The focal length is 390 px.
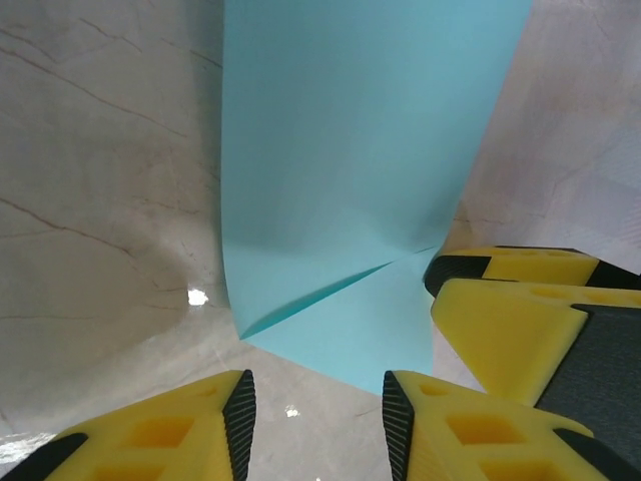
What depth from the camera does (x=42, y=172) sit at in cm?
6.7

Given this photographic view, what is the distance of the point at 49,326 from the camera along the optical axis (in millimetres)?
79

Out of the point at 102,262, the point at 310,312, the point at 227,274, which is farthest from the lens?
the point at 310,312

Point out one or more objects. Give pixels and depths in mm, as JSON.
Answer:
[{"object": "turquoise sheet", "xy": [351, 150], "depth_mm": 107}]

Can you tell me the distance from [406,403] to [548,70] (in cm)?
14.3

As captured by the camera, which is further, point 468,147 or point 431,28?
point 468,147

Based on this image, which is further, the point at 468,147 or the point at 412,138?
the point at 468,147

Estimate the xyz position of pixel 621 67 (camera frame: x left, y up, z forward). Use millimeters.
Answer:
(-151, 86, 191)

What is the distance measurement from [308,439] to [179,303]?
3.96 inches

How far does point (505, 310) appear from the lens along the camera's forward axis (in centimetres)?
10.7

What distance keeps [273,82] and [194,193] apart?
1.17 inches

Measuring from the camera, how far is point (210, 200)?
8.9 cm

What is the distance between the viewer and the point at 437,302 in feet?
0.414

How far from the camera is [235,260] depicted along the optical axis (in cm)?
10.0

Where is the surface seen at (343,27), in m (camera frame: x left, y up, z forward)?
(-0.006, 0.049, 0.090)

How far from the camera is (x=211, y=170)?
8.6 cm

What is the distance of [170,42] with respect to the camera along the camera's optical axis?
70 millimetres

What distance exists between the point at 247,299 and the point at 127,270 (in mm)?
34
